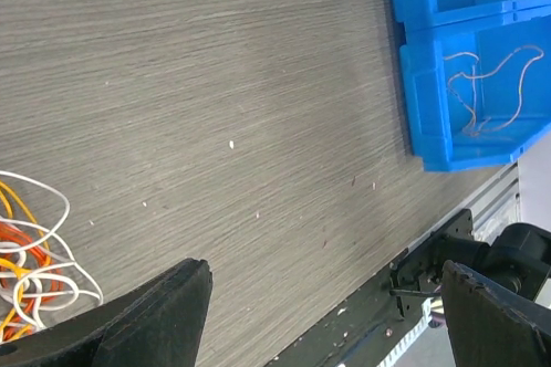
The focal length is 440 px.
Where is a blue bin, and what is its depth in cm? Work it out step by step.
Location: (449, 144)
Opposite edges: (478, 18), (500, 164)
Size in pixels = sqrt((500 - 478)^2 + (164 - 18)^2) = 148 px
True size: about 14.9 cm
Distance from the camera = focal length * true size / size in pixels = 440 * 14.9 / 148 = 44.3 cm
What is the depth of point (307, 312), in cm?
41.2
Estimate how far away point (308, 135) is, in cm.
39.1
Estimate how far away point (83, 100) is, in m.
0.25
